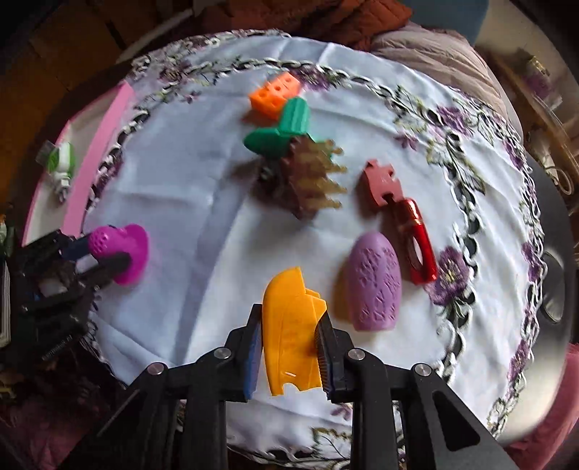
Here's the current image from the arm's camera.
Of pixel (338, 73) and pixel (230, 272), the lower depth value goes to pixel (230, 272).
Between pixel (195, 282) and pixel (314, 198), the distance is 0.116 meters.
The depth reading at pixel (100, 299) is 0.167 meters.
